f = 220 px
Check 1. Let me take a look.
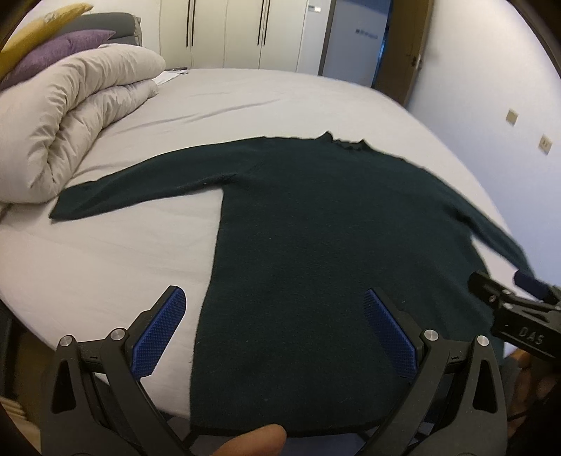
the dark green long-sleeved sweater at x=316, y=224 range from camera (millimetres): 304
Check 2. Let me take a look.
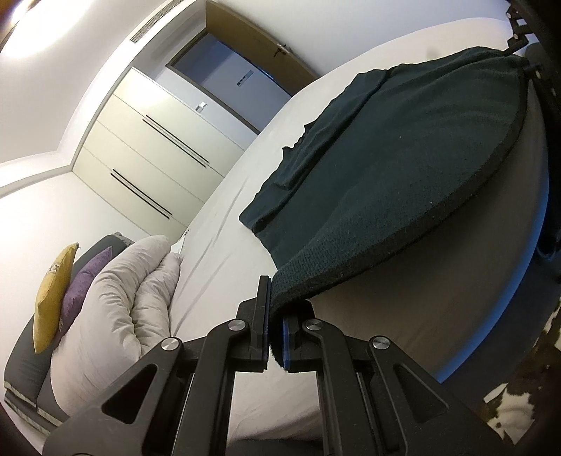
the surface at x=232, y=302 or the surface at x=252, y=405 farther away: surface at x=232, y=302
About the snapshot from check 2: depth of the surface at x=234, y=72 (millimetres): 2833
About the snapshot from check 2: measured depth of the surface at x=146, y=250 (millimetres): 870
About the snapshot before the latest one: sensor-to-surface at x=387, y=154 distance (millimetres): 496
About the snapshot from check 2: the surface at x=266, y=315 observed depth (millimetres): 87
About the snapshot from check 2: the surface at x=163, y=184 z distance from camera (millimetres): 2465
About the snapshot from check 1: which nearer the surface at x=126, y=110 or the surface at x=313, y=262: surface at x=313, y=262
